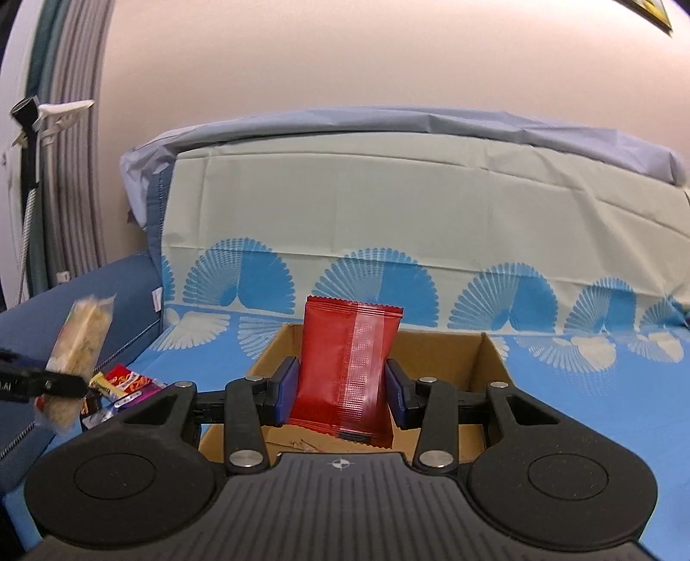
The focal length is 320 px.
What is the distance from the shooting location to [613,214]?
0.582 m

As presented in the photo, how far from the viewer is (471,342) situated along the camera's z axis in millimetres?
411

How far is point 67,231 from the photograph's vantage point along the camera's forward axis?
0.761 metres

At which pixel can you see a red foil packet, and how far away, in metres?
(349, 367), 0.146 metres

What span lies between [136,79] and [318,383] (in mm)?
1180

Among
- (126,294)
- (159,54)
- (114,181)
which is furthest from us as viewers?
(114,181)

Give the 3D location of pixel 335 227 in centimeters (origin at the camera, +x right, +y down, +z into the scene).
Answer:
(-1.4, -12.9, 66.4)

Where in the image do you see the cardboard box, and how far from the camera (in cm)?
(470, 358), 41.9 cm

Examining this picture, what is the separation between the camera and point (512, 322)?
65.3 centimetres

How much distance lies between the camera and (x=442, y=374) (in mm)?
435

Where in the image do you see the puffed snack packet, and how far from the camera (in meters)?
(82, 341), 0.183 meters

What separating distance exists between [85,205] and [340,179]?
90.9 centimetres

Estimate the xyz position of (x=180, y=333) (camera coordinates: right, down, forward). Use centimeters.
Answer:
(-36.7, 10.1, 66.6)

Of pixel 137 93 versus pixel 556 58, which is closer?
pixel 556 58

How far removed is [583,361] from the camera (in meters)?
0.522

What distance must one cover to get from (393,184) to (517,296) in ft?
1.208

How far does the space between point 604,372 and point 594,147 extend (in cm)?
57.6

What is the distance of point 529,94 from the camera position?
2.163 ft

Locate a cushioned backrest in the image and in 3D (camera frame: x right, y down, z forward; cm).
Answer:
(388, 207), at (9.6, -16.9, 64.9)

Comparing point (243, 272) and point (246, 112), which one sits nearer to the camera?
point (243, 272)

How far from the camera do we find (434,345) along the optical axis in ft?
1.380
